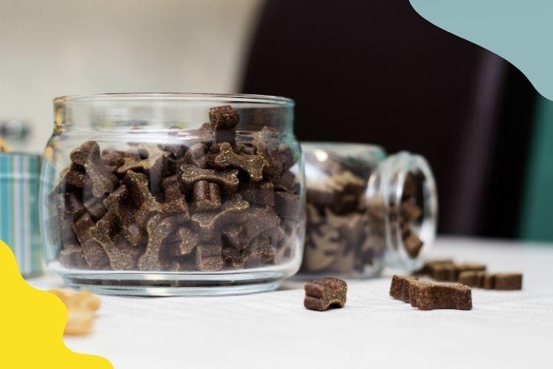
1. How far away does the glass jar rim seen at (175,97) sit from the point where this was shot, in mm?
436 mm
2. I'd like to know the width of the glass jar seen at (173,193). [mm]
103 mm
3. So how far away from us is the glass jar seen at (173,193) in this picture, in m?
0.413 m
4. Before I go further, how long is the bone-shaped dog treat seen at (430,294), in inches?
1.2 in
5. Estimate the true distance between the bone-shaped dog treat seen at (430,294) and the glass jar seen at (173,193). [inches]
4.1 in
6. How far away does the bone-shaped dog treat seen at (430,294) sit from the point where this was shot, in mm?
412 mm
